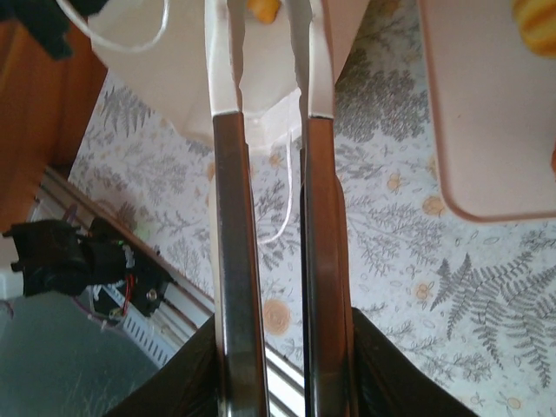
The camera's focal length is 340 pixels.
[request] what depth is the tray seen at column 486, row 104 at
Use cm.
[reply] 30cm
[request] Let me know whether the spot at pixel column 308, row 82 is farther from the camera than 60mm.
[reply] yes
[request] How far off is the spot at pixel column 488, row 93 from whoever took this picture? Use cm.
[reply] 30cm
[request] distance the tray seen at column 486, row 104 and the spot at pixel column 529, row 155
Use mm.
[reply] 58mm
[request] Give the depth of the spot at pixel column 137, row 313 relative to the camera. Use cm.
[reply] 49cm
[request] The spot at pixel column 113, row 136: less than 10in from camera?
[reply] no
